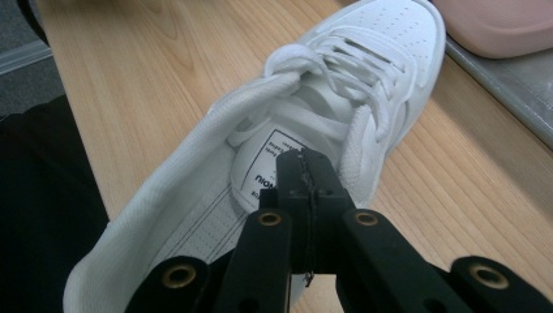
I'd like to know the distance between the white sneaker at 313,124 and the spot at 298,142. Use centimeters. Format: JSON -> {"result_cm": 1.4}
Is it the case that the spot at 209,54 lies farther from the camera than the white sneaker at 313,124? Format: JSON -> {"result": true}
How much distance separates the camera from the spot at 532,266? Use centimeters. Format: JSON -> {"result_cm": 18.0}
